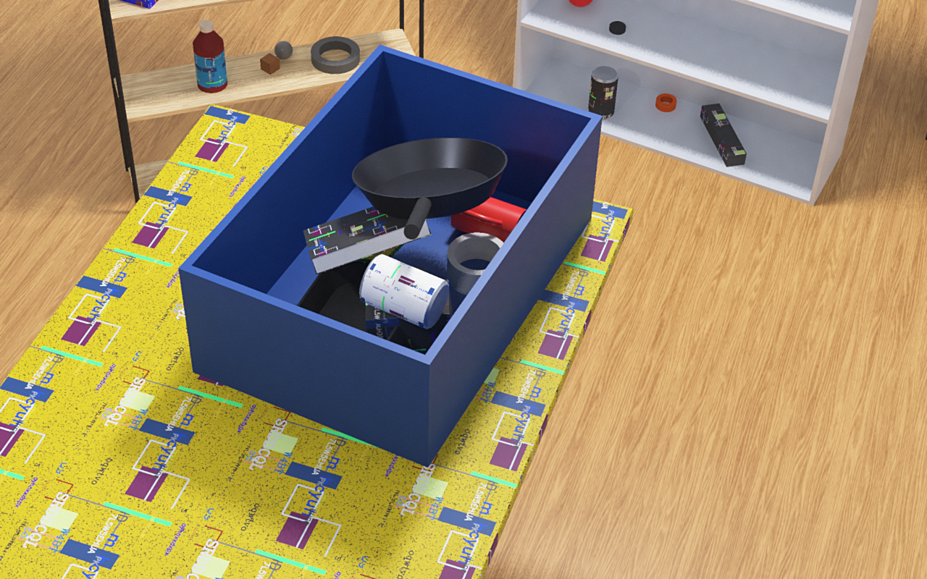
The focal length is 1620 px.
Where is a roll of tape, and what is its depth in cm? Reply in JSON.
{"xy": [466, 252], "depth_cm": 262.0}
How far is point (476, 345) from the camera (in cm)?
234.6
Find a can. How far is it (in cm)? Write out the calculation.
Location: (404, 291)
Opposite edges: (364, 274), (443, 308)
Span in pixels = sqrt((443 - 364)**2 + (308 - 274)**2) = 86 px
Physical span ~ 12.2 cm
Distance from the camera = focal length * physical span / span in pixels = 1620 * 12.2 / 86 = 229.8 cm
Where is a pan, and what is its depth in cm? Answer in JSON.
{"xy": [430, 178], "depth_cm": 254.5}
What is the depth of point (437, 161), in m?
2.581
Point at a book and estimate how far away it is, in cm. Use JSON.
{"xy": [355, 238], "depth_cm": 241.8}
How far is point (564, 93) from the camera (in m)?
4.104
